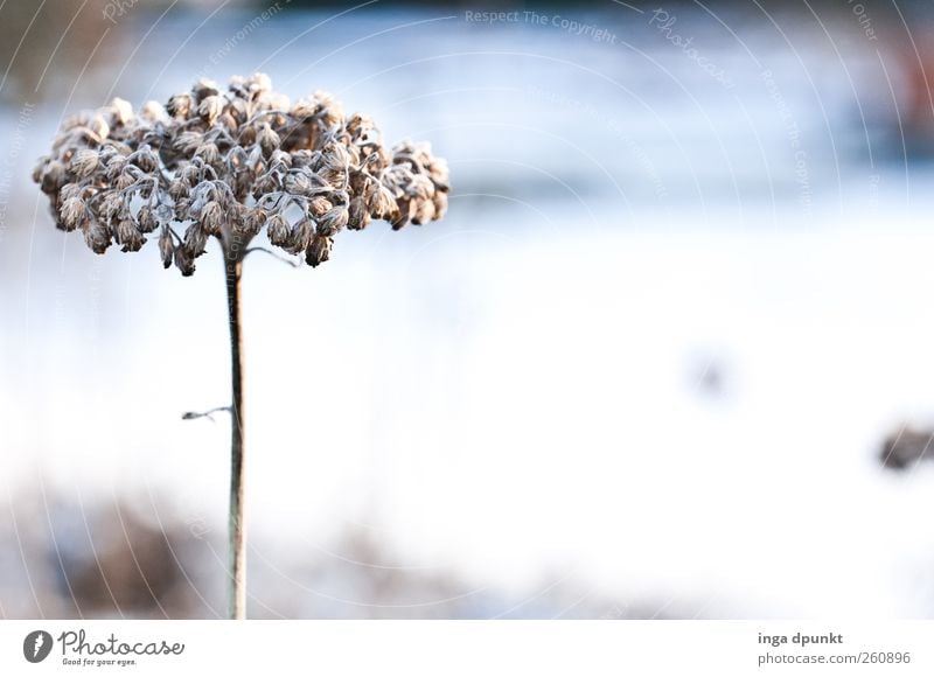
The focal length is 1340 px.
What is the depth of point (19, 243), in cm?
35.8
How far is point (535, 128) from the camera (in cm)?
38.7
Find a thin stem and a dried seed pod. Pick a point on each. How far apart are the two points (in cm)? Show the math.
Thin stem: at (235, 440), depth ~ 26.3 cm
Dried seed pod: at (232, 173), depth ~ 24.8 cm
Offset across the image ~ 5.0 cm
Depth offset = 26.3 - 24.8 = 1.5 cm
Straight-line distance = sqrt(offset across the image**2 + depth offset**2) = sqrt(5.0**2 + 1.5**2) = 5.2 cm
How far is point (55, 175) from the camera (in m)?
0.27
